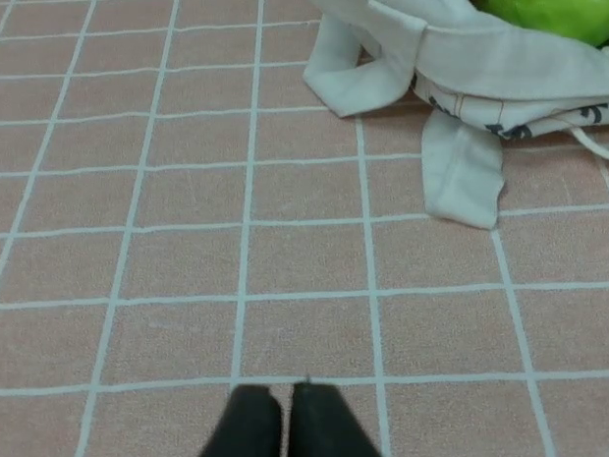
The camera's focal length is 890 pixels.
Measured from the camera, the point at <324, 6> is 34 cm away.
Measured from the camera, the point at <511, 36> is 32 cm away.
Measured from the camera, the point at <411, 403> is 28 cm away.
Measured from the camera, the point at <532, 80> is 33 cm away.
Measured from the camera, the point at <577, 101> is 33 cm away.
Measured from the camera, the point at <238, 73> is 42 cm away.
